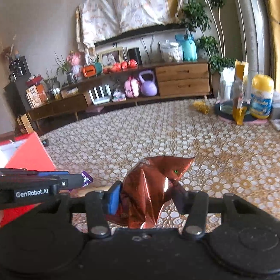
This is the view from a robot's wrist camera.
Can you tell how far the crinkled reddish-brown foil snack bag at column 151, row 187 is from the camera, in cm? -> About 12.0 cm
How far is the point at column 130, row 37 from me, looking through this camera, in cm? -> About 149.1 cm
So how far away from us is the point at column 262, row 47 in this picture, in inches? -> About 35.8 in
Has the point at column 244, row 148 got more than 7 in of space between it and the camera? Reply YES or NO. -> YES
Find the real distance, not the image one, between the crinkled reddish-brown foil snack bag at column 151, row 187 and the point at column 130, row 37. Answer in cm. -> About 179.1 cm
